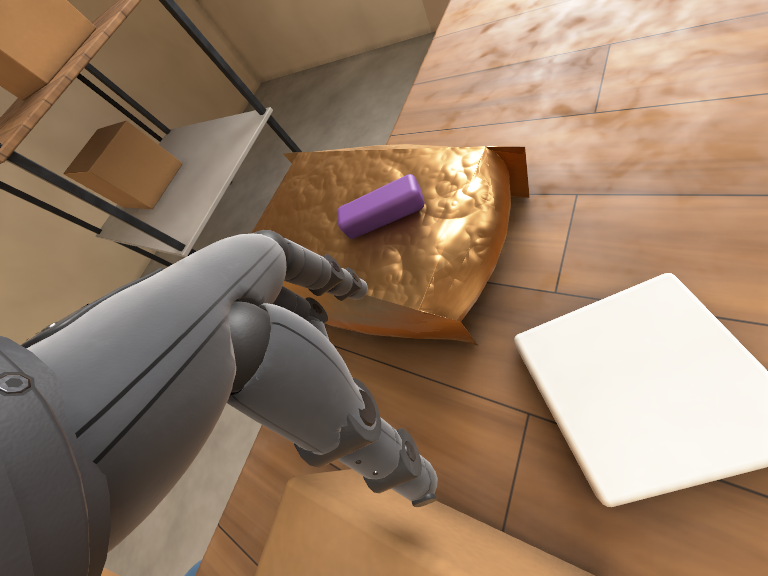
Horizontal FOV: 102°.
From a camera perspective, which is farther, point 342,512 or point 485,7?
point 485,7

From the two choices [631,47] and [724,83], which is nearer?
[724,83]

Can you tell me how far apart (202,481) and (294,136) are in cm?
199.9

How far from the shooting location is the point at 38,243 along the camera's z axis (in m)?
1.81

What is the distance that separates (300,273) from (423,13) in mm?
2326

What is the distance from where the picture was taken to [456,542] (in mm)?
150

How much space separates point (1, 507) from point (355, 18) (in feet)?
8.56

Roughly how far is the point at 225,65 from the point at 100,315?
1555mm

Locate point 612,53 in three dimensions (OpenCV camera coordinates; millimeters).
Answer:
(220, -226, 301)

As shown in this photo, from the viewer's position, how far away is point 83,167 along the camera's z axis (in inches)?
52.91

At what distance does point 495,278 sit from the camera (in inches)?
10.23

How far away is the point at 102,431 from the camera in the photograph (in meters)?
0.05

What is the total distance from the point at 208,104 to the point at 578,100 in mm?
2933

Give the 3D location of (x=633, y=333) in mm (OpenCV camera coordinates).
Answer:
(146, 27, 183)

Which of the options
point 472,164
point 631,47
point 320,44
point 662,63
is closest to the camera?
point 472,164

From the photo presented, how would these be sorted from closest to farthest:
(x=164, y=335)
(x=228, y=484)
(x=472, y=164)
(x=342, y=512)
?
(x=164, y=335), (x=342, y=512), (x=472, y=164), (x=228, y=484)

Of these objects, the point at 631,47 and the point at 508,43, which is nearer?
the point at 631,47

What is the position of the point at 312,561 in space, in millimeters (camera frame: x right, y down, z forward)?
(-34, 128, 147)

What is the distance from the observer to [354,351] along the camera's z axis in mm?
290

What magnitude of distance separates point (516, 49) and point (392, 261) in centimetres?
32.0

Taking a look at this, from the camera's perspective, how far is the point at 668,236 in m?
0.22

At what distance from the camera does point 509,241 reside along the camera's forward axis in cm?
26.8

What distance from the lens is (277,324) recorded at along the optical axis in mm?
85
